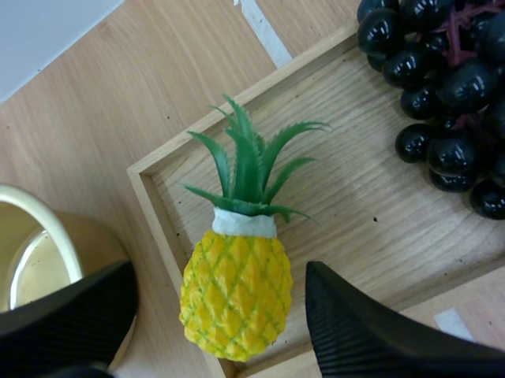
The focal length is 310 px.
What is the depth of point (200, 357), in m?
0.21
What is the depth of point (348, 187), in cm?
18.2
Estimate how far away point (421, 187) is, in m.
0.17
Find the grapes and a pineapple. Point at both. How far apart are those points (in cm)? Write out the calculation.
Grapes: pixel (442, 94), depth ≈ 13.2 cm
Pineapple: pixel (235, 287), depth ≈ 13.8 cm
Gap across the image ≈ 12.4 cm
Depth gap = 13.8 - 13.2 = 0.6 cm
Distance = sqrt(gap across the image^2 + depth gap^2) = sqrt(12.4^2 + 0.6^2) = 12.4 cm
